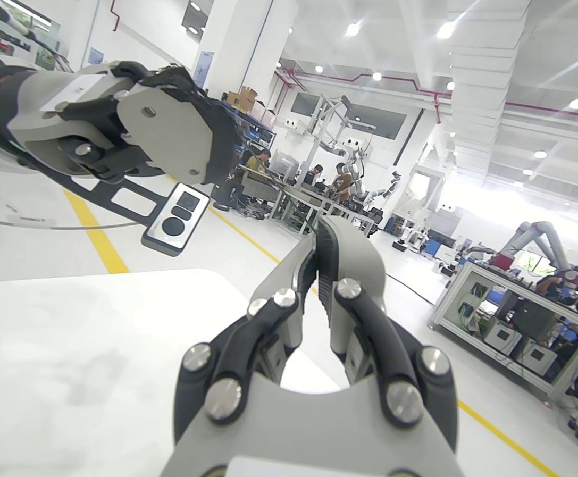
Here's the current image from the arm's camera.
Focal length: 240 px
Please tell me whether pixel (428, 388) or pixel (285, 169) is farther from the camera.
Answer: pixel (285, 169)
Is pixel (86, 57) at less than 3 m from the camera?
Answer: no
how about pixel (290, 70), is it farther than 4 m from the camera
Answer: yes
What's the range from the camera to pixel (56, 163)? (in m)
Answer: 0.16 m
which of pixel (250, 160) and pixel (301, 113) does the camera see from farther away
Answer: pixel (301, 113)
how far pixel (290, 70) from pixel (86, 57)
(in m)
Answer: 4.95 m
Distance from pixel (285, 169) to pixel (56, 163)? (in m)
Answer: 4.20 m
